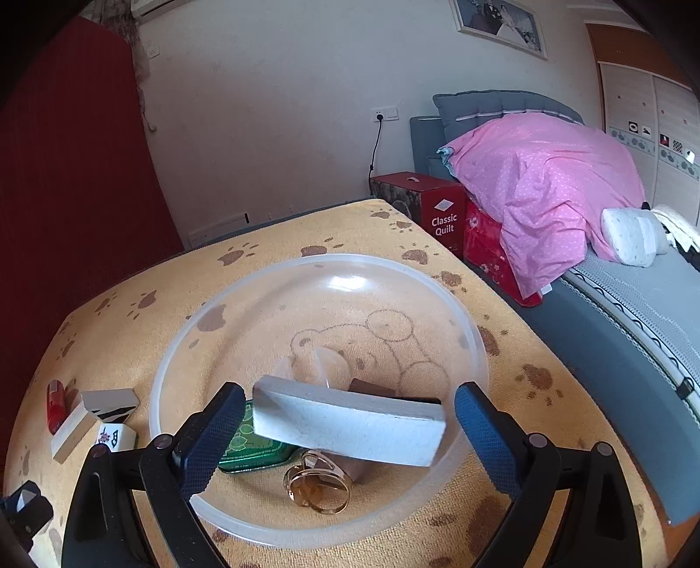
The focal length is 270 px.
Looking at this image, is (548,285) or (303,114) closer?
(548,285)

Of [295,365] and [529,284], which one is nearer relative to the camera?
[295,365]

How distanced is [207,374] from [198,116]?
1.563m

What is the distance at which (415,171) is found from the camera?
5.015 ft

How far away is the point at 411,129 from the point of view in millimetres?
1372

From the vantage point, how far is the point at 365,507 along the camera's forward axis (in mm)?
111

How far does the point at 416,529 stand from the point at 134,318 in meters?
0.387

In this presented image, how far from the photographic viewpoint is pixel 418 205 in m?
1.128

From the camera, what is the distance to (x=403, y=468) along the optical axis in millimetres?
125

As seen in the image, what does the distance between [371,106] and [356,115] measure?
110 millimetres

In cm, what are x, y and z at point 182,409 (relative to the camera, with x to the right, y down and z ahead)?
(-13.2, 7.9, 16.9)

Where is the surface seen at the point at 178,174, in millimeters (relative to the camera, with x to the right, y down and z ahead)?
(-990, -765, 1166)

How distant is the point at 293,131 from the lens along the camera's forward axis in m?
1.244

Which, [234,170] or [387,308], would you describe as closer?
[387,308]

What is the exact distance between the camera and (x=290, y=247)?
344mm

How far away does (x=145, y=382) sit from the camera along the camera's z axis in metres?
0.195

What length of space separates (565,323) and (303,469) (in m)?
1.075
